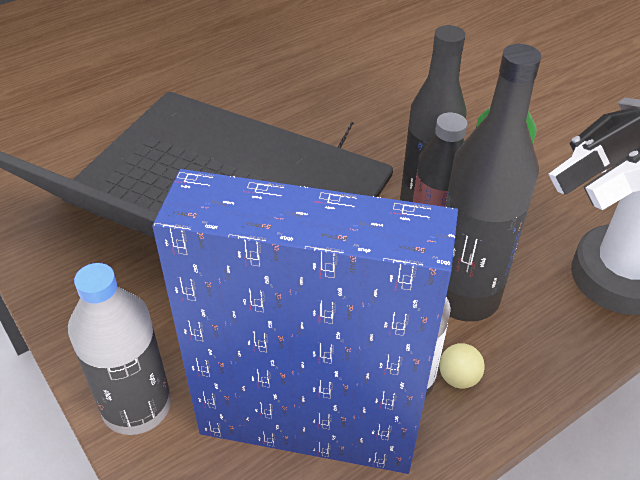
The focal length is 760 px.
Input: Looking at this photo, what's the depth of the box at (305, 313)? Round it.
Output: Roughly 53 cm from the viewpoint.
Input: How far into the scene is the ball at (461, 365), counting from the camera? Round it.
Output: 71 cm.
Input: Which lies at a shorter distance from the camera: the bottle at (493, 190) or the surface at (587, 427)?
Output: The bottle at (493, 190) is closest.
